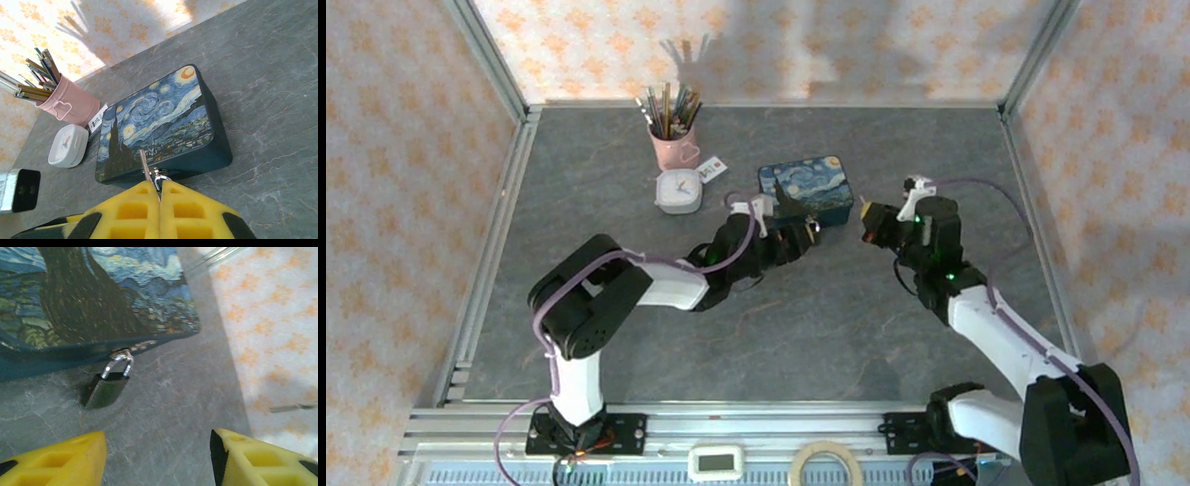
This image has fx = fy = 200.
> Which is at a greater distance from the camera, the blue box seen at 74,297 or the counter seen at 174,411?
The counter.
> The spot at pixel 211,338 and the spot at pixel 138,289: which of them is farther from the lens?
The spot at pixel 211,338.
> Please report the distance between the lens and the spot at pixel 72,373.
About 15.3 cm.
